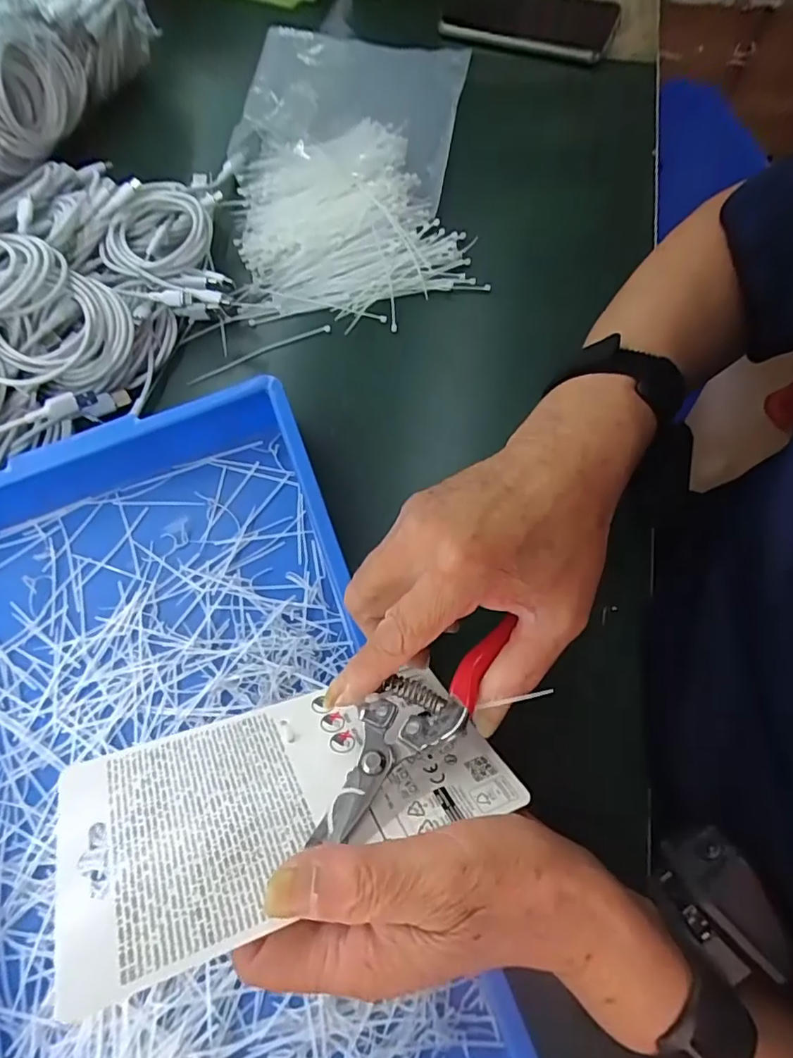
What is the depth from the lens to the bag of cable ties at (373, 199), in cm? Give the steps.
Opposite edges: (350, 40), (350, 329)
Actual span parallel to the image plane ≈ 24.6 cm
Span in the image = 329 − 40 = 289 px
Focal length ≈ 560 px
Depth = focal length × actual span / span in the image = 560 × 24.6 / 289 = 47.7 cm
